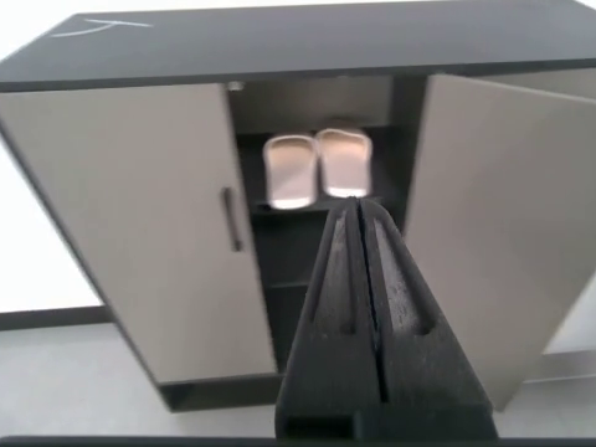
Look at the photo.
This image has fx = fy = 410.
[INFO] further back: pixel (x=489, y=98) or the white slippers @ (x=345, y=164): the white slippers @ (x=345, y=164)
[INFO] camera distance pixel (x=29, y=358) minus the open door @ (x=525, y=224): 45.6 cm
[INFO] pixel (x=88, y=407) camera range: 75.1 cm
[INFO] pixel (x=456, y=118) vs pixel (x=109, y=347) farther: pixel (x=109, y=347)
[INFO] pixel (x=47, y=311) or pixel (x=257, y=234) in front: pixel (x=257, y=234)
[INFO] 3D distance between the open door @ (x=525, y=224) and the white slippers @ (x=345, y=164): 20.9 cm
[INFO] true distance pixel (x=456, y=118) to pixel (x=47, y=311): 86.4 cm
